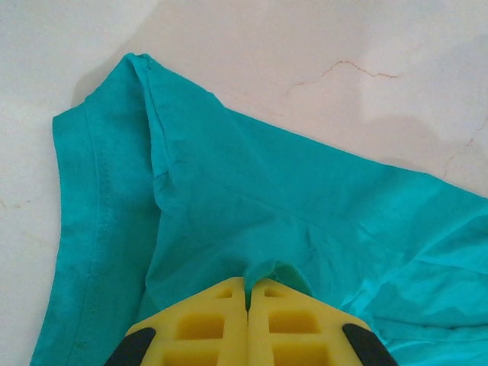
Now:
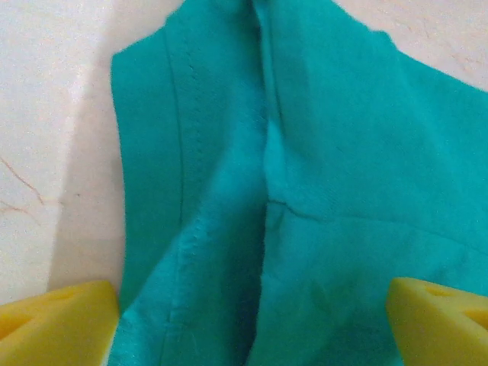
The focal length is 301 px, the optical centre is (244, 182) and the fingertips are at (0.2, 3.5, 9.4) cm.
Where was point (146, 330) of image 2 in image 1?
[75, 278]
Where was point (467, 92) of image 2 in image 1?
[270, 128]
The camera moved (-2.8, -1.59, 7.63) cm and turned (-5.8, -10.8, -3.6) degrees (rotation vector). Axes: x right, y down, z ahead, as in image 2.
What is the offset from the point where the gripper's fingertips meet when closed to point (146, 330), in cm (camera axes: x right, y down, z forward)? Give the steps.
In image 1: (75, 278)
Lens distortion: small
Without the rotation = (75, 278) rotated by (5.8, 10.8, 3.6) degrees = (142, 231)
Disparity in y = 231 - 330 = -99 px
Pixels from centre = 231 - 182 = 49 px
Depth = (focal length × move down - pixels from centre × move ahead) / disparity = (301 × (-1.59) - 49 × 7.63) / (-99) = (-478.59 - 373.87) / (-99) = -852.46 / (-99) = 8.6 cm
Right of the camera = (x - centre x) × depth / focal length = (146 - 244) × 8.6 / 301 = -2.8 cm
Down from the camera = (y - centre y) × depth / focal length = (330 - 182) × 8.6 / 301 = 4.2 cm
From the fingertips = (right, down, depth) - fingertips = (-2.8, 4.2, 8.6) - (0.2, 3.5, 9.4) = (-3.0, 0.7, -0.8) cm
If I closed now, would that point be between the fingertips? maybe
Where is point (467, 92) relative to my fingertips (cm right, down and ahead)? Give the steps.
In image 1: (270, 128)
Lens distortion: small
Without the rotation = (270, 128) rotated by (5.8, 10.8, 3.6) degrees = (335, 97)
Disparity in x = 335 - 467 = -132 px
Pixels from centre = 335 - 244 = 91 px
Depth = (focal length × move right - pixels from centre × move ahead) / disparity = (301 × (-2.8) - 91 × 7.63) / (-132) = (-842.8 - 694.33) / (-132) = -1537.13 / (-132) = 11.6 cm
Right of the camera = (x - centre x) × depth / focal length = (467 - 244) × 11.6 / 301 = 8.6 cm
Down from the camera = (y - centre y) × depth / focal length = (92 - 182) × 11.6 / 301 = -3.5 cm
From the fingertips = (right, down, depth) - fingertips = (8.6, -3.5, 11.6) - (0.2, 3.5, 9.4) = (8.4, -7.0, 2.2) cm
If I closed now, would that point be between the fingertips? no
